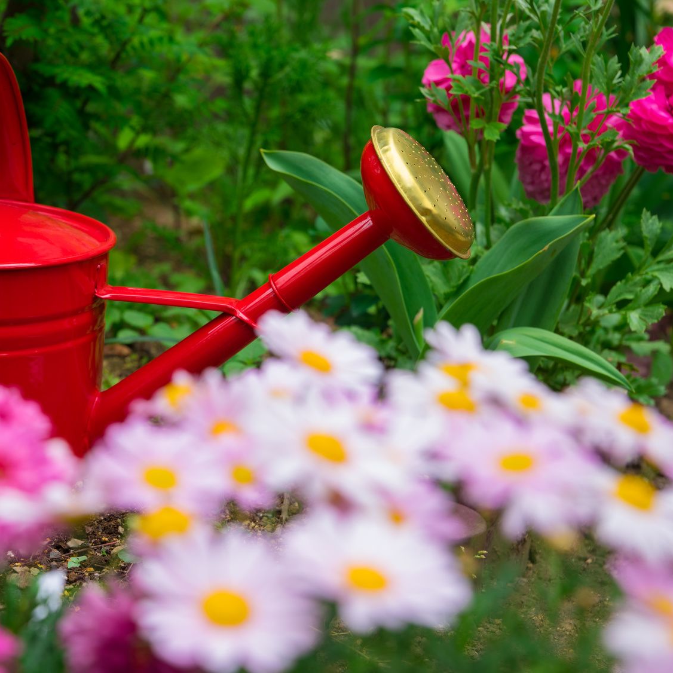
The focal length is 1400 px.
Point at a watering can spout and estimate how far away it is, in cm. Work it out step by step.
Pixel: (389, 214)
Opposite edges: (92, 407), (447, 177)
Span in pixels = √((447 - 92)² + (407 - 177)²) = 423 px
Real span ≈ 22.0 cm
Depth = focal length · real span / span in pixels = 1400 · 22.0 / 423 = 72.8 cm
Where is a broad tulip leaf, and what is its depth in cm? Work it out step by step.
Pixel: (378, 263)
Opposite edges: (293, 152), (428, 324)
Span in pixels = √((428 - 293)² + (324 - 152)²) = 219 px
Real span ≈ 12.9 cm
Depth = focal length · real span / span in pixels = 1400 · 12.9 / 219 = 82.5 cm
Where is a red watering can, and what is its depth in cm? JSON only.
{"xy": [27, 268], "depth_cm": 69.4}
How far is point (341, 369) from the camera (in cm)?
49.5
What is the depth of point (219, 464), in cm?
46.9
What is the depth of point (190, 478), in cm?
46.3
